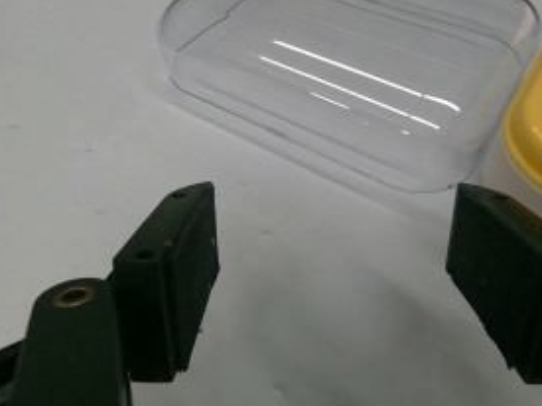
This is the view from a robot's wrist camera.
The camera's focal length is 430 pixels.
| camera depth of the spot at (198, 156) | 15 centimeters |
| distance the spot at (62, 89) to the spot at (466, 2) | 18 centimeters |
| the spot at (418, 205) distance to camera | 13 centimeters |
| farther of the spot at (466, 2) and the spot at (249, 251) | the spot at (466, 2) |
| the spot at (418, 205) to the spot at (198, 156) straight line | 8 centimeters |
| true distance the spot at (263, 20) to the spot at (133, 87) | 7 centimeters |
